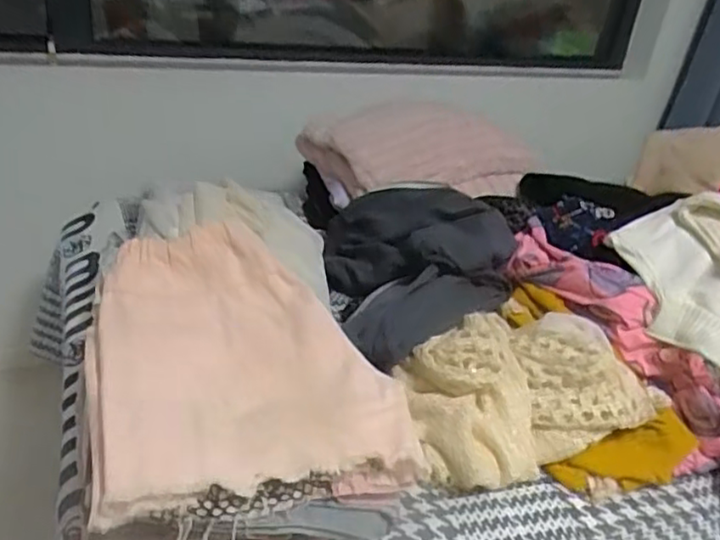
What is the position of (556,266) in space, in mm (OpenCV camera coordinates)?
(266, -5, 898)

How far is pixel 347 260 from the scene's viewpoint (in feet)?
3.401

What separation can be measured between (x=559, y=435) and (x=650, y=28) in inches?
54.48

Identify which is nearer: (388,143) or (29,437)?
(388,143)

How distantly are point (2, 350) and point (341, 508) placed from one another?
113.2 cm

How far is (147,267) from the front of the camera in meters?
0.708

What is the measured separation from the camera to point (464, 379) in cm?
70.7

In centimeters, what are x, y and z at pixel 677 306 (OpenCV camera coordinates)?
(39.5, 4.5, 83.5)

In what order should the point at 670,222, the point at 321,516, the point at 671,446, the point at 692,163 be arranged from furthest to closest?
the point at 692,163 → the point at 670,222 → the point at 671,446 → the point at 321,516

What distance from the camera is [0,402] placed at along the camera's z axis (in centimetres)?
139.8

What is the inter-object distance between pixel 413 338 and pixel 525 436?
0.159 meters

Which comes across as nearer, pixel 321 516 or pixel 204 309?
pixel 321 516

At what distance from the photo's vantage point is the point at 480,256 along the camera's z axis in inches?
35.03

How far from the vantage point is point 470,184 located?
1.160 meters

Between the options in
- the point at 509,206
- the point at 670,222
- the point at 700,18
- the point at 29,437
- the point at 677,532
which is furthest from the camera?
the point at 700,18

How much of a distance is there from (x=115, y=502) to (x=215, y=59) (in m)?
1.024

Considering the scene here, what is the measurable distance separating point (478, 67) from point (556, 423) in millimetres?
975

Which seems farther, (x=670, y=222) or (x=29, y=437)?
(x=29, y=437)

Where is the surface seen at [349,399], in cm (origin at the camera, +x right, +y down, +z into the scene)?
(-1.0, 12.1, 60.9)

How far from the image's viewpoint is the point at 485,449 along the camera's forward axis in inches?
26.94

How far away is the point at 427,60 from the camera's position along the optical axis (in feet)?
4.805

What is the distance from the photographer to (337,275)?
1030 millimetres

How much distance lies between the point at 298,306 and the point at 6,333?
3.242 feet
